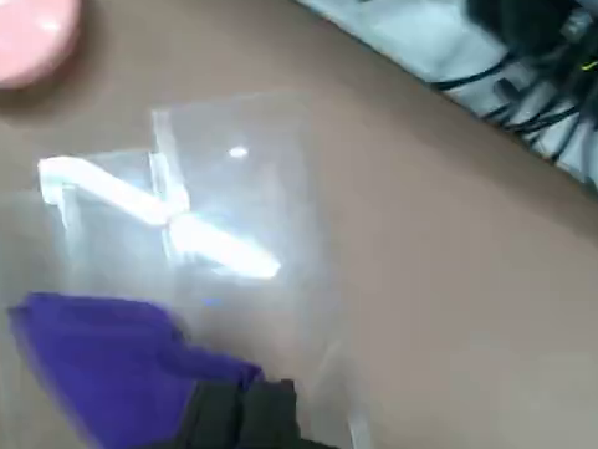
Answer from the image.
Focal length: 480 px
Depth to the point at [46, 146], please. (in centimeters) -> About 37.9 cm.
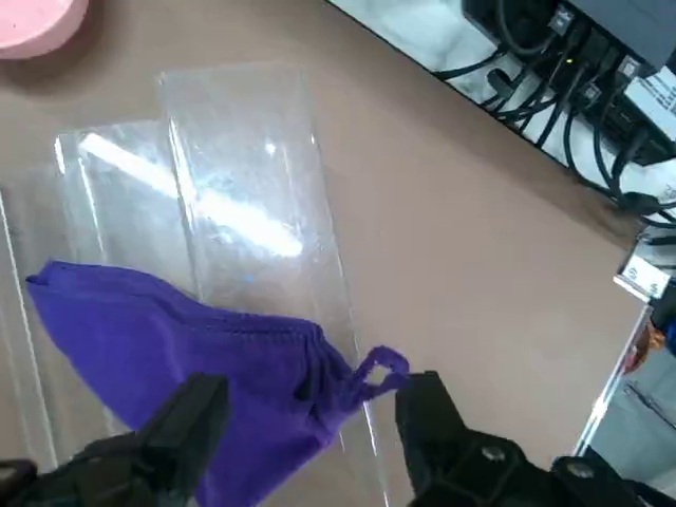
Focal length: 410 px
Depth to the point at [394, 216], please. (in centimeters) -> About 36.9 cm.
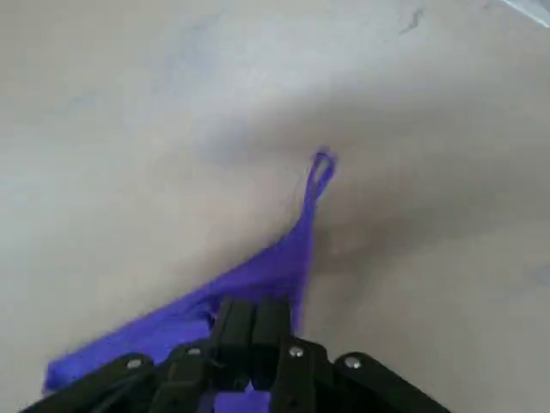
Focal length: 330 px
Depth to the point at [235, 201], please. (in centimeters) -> About 21.6 cm.
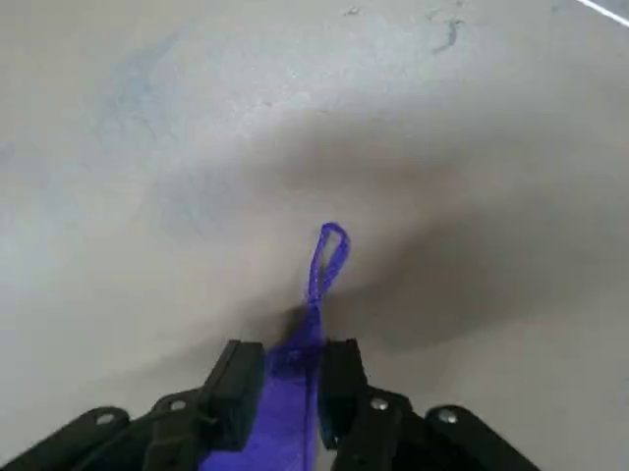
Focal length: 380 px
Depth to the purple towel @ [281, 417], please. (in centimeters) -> About 18.3 cm.
